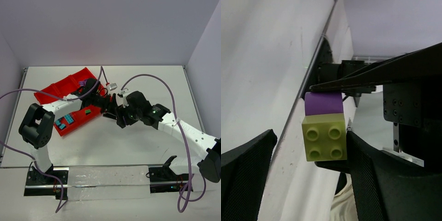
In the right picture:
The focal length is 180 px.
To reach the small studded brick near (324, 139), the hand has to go right.
